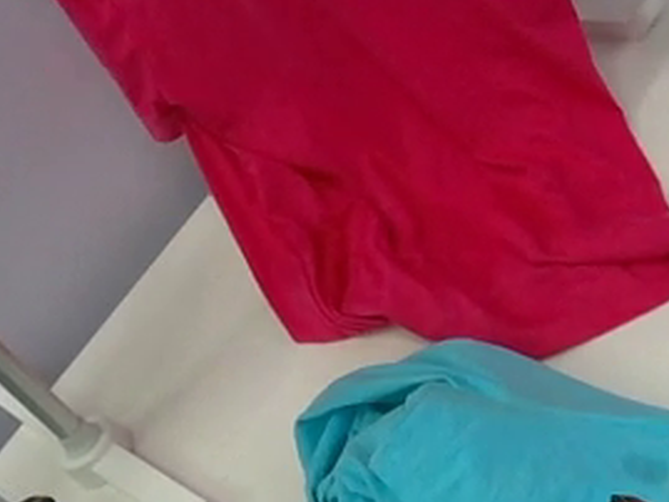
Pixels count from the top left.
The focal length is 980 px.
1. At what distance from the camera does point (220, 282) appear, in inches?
Depth: 35.5 inches.
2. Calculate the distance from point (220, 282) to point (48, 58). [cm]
That's roughly 26.0 centimetres.
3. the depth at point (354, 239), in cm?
It's 78.2 centimetres away.
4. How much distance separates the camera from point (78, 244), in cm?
97.1 centimetres from the camera.
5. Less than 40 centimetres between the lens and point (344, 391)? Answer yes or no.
No.
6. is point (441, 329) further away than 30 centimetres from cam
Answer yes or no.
Yes.
